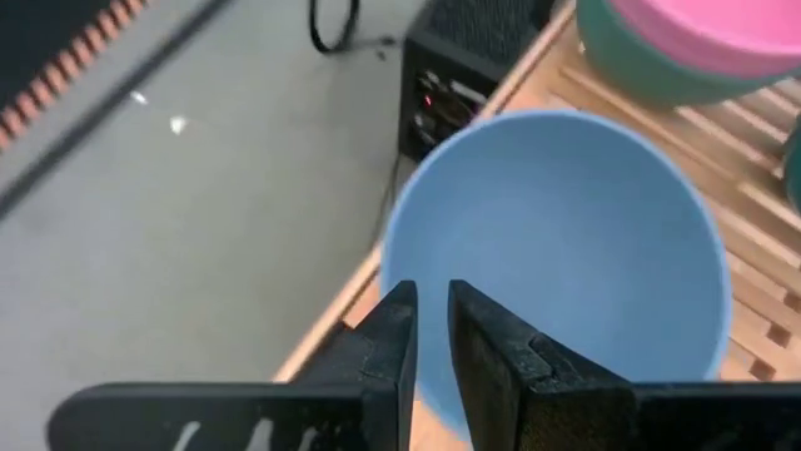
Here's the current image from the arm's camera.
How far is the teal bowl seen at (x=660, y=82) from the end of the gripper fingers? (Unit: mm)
about 220 mm
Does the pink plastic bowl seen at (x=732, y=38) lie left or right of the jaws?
right
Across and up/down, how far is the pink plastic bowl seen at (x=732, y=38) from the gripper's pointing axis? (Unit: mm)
right by 152 mm, up by 77 mm
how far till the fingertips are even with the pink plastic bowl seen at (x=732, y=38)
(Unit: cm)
about 12.3 cm
